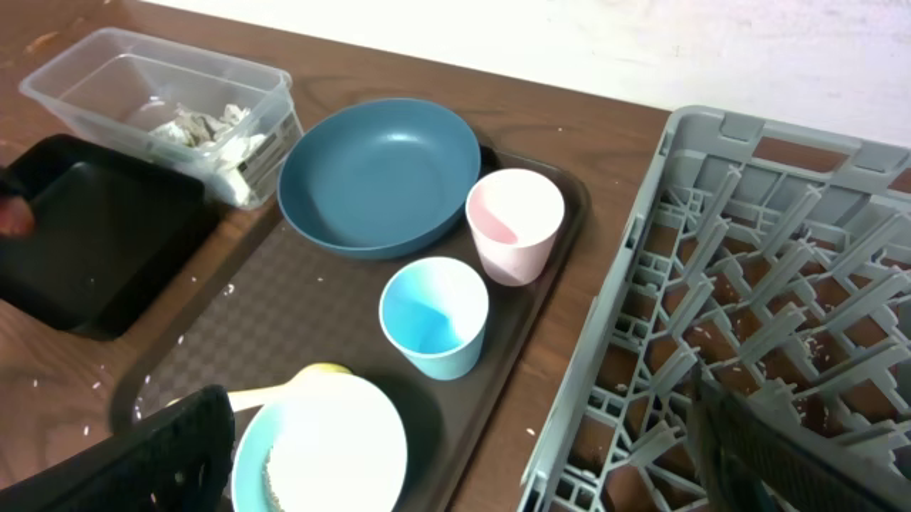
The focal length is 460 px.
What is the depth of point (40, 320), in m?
0.449
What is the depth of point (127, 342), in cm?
43.0
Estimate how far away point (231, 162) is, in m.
0.446
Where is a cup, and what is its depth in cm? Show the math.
Position in the image: (434, 303)
Edges: (379, 306), (484, 326)
Size in the image = √((484 - 379)² + (326 - 306)²) = 107 px
True size ≈ 8.2 cm
Distance from the camera = focal length · true size / size in the image = 460 · 8.2 / 107 = 35.3 cm
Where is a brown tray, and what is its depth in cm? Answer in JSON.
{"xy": [289, 319], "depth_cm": 42.2}
